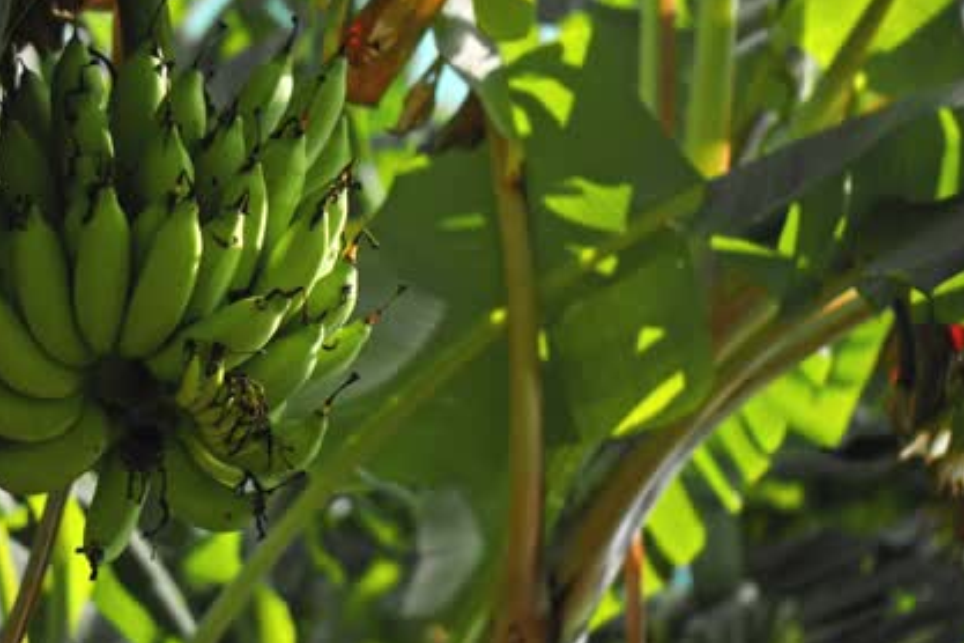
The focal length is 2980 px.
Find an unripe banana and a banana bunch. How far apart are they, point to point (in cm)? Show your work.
Unripe banana: at (102, 271), depth ≈ 243.6 cm
Banana bunch: at (158, 290), depth ≈ 242.7 cm
Offset across the image ≈ 4.8 cm
Depth offset = 243.6 - 242.7 = 0.9 cm
Distance = √(offset across the image² + depth offset²) = √(4.8² + 0.9²) = 4.9 cm
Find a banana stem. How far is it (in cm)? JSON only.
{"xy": [664, 461], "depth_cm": 355.8}
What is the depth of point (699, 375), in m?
3.489
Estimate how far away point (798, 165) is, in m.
3.247
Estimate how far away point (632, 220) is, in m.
3.596
